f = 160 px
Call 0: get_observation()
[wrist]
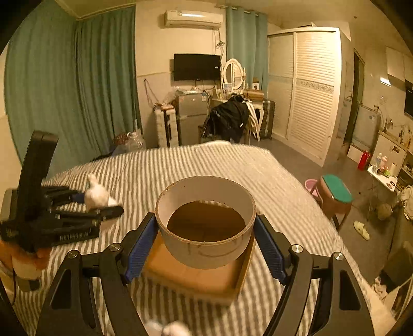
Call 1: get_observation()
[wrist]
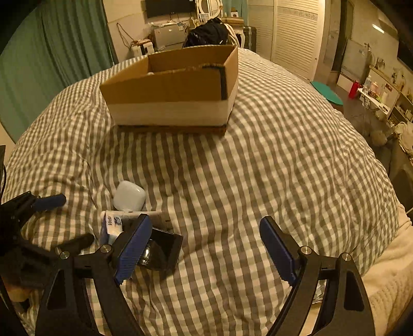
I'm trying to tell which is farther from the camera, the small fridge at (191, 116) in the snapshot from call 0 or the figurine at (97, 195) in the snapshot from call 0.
the small fridge

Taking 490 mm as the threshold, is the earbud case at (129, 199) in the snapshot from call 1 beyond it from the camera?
no

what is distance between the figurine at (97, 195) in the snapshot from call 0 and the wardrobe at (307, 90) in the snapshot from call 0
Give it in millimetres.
2634 mm

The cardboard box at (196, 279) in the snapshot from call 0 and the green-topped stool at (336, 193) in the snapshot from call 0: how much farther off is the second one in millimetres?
478 mm

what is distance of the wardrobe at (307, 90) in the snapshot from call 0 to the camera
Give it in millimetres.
1791 mm

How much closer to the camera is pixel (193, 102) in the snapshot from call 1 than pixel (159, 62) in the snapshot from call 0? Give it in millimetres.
1656 mm

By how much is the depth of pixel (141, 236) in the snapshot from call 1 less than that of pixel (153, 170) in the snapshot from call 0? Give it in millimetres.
536 mm

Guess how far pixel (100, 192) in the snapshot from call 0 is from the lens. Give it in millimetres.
173 mm

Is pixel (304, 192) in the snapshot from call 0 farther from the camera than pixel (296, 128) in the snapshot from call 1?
yes

